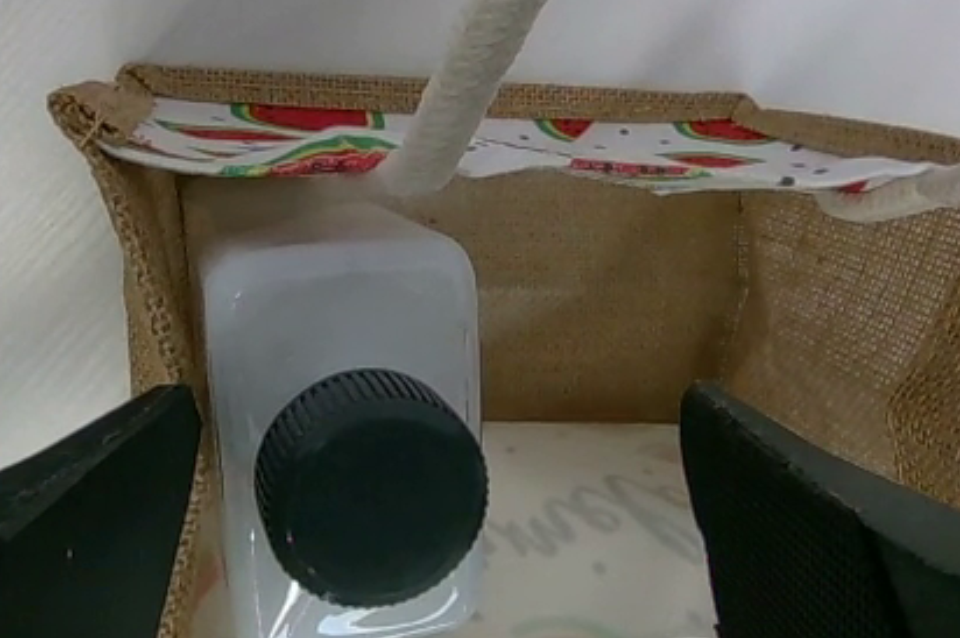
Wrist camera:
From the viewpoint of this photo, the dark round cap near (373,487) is 13.2 cm away.
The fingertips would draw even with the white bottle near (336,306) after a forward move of 1.0 cm.
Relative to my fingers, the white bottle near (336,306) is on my left.
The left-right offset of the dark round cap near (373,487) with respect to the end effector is 0.8 cm to the left.
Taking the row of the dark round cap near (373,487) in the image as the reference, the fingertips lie above it.
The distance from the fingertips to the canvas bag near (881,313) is 14.5 cm.
